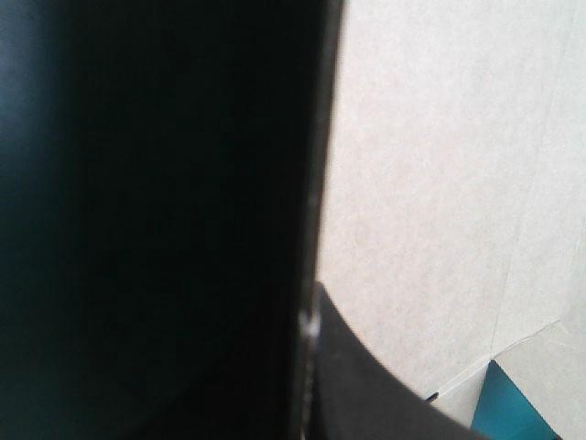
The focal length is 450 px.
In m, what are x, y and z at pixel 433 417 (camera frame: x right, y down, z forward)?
(0.020, 0.030, 0.063)

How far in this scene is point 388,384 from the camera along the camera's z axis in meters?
0.072

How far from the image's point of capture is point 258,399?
6.9 centimetres

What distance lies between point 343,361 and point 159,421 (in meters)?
0.032

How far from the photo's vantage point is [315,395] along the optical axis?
0.231 feet

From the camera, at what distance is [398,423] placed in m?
0.061

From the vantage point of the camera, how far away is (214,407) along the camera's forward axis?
6.6cm

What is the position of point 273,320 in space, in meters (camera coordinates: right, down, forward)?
(-0.003, 0.026, 0.095)

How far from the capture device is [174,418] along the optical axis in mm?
63

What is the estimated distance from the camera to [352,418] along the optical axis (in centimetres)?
6.2

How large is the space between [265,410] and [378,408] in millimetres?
16

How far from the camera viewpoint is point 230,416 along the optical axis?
0.207ft

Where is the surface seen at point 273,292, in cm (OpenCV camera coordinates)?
(-0.4, 2.4, 11.2)

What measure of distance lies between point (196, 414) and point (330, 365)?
25 mm

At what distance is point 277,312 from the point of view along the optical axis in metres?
0.102

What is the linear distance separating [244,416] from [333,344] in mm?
27

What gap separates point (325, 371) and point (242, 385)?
0.046 feet
